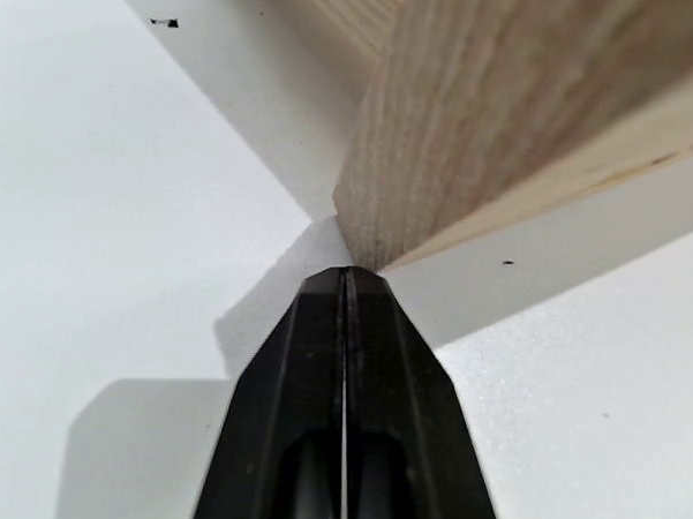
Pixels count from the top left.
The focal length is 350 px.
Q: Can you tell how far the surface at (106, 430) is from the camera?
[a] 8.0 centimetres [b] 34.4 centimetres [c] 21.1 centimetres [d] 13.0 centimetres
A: a
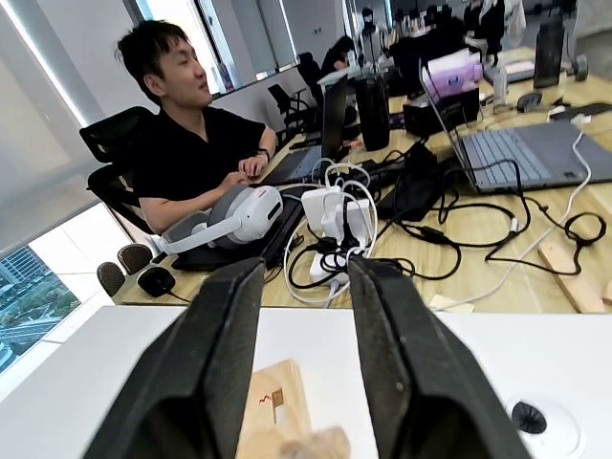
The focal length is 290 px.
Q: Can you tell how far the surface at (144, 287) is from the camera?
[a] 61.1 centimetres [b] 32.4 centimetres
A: a
